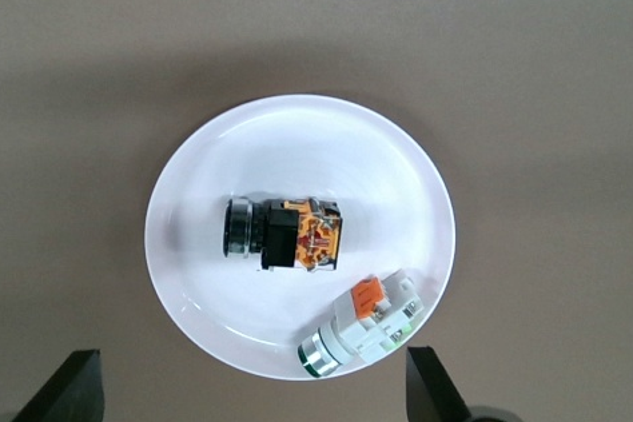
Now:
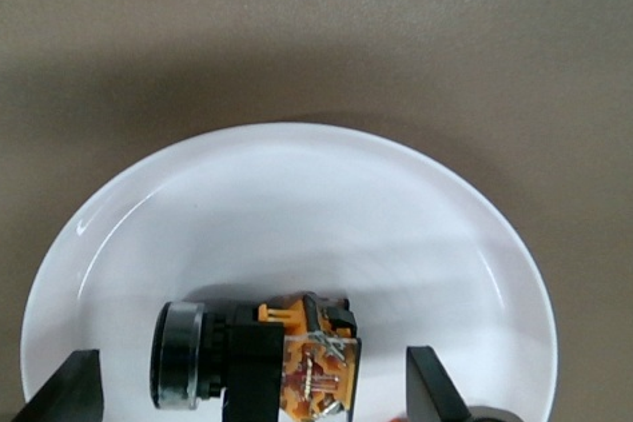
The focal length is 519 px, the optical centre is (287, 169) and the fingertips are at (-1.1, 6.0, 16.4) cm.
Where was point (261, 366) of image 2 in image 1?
[286, 231]
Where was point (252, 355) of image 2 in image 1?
[281, 225]
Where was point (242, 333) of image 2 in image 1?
[275, 214]
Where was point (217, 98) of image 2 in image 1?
[259, 79]
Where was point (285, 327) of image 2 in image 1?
[299, 212]
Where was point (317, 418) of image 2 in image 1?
[316, 264]
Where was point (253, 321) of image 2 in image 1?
[281, 208]
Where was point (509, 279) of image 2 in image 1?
[431, 192]
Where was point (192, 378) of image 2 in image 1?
[247, 240]
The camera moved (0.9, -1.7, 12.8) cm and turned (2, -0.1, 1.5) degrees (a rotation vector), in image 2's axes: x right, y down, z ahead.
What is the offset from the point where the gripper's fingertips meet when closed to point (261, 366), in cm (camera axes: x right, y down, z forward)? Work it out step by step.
Same point in image 1: (286, 231)
Lens distortion: small
Corrected for the turn = (286, 231) rotated by (-2, 0.1, -1.5) degrees = (289, 249)
Shift in y = 249 − 366 = -117 px
Pixels from centre = 249 − 169 = 80 px
Depth = (focal length × move down − pixels from centre × move ahead) / shift = (519 × (-1.7) − 80 × 12.8) / (-117) = (-882.3 − 1024) / (-117) = -1906.3 / (-117) = 16.3 cm
Right of the camera = (x − centre x) × depth / focal length = (261 − 287) × 16.3 / 519 = -0.8 cm
Down from the camera = (y − centre y) × depth / focal length = (366 − 169) × 16.3 / 519 = 6.2 cm
Offset = (right, down, depth) − fingertips = (-0.8, 6.2, 16.3) − (-1.1, 6.0, 16.4) = (0.3, 0.2, -0.1) cm
If I closed now, would that point be between the fingertips? yes
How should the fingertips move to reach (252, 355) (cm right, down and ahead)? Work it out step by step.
Same point in image 1: (281, 225)
Lens distortion: small
Corrected for the turn = (281, 225) rotated by (-2, 0.1, -1.5) degrees = (284, 244)
Shift in y = 244 − 355 = -111 px
Pixels from centre = 244 − 169 = 75 px
Depth = (focal length × move down − pixels from centre × move ahead) / shift = (519 × (-1.7) − 75 × 12.8) / (-111) = (-882.3 − 960) / (-111) = -1842.3 / (-111) = 16.6 cm
Right of the camera = (x − centre x) × depth / focal length = (252 − 287) × 16.6 / 519 = -1.1 cm
Down from the camera = (y − centre y) × depth / focal length = (355 − 169) × 16.6 / 519 = 5.9 cm
Offset = (right, down, depth) − fingertips = (-1.1, 5.9, 16.6) − (-1.1, 6.0, 16.4) = (0.0, -0.1, 0.2) cm
If I closed now, would that point be between the fingertips? yes
